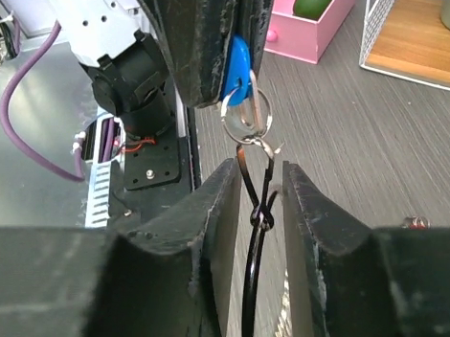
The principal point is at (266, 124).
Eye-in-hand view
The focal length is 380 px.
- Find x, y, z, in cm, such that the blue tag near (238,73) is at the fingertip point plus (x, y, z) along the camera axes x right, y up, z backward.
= (-0.5, 3.3, 4.3)
